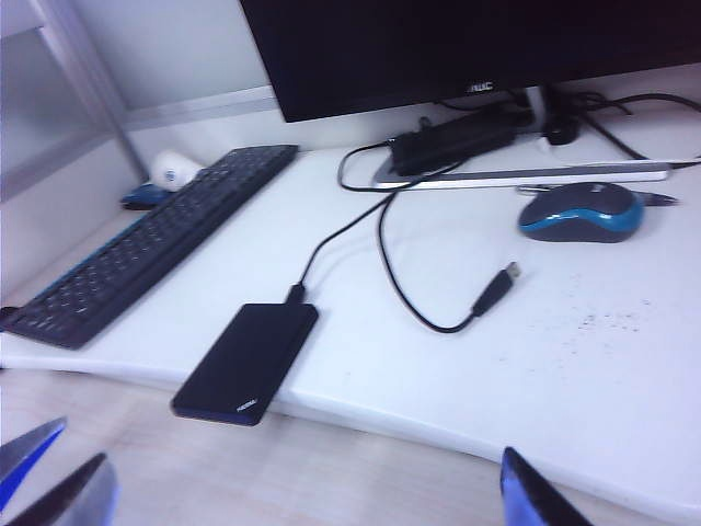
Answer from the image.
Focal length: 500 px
| measured depth of point (441, 390) (inches) | 13 |
| shallower of point (417, 224) and point (101, 220) | point (417, 224) |
| depth diff point (399, 310) - point (427, 414) (inches) | 4 |
